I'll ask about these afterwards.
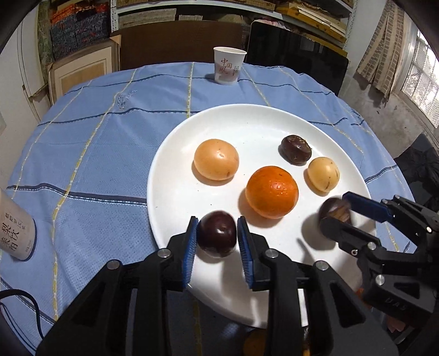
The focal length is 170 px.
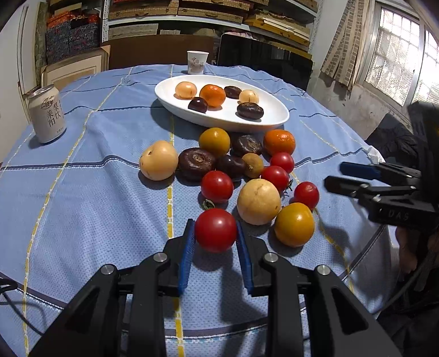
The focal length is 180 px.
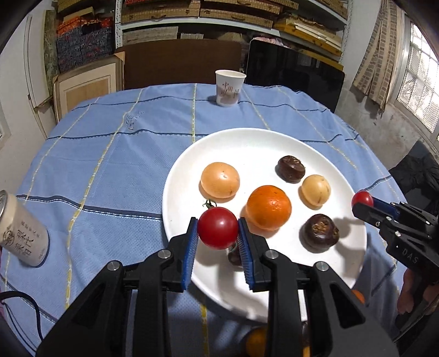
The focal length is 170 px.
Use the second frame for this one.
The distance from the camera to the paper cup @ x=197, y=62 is 479 mm.
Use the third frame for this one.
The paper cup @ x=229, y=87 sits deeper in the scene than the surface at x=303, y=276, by 279 mm.
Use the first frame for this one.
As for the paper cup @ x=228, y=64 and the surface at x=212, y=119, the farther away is the paper cup @ x=228, y=64.
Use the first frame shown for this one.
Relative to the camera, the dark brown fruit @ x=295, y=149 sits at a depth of 188 mm.
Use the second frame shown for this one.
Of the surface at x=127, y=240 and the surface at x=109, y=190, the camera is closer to the surface at x=127, y=240.
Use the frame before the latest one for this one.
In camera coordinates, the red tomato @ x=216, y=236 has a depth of 106 mm.
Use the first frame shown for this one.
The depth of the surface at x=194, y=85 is 319 mm.
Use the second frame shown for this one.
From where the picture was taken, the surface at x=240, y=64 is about 1218 mm away.
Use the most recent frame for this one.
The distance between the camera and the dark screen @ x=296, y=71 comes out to 1006 mm.
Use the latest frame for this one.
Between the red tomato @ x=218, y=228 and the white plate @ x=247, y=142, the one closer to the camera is the red tomato.
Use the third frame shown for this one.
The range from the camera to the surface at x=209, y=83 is 1070 mm.
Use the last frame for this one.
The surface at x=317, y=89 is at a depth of 1124 mm.
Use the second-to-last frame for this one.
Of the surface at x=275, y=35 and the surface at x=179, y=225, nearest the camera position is the surface at x=179, y=225.
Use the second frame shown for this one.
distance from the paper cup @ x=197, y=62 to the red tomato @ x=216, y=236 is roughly 562 mm
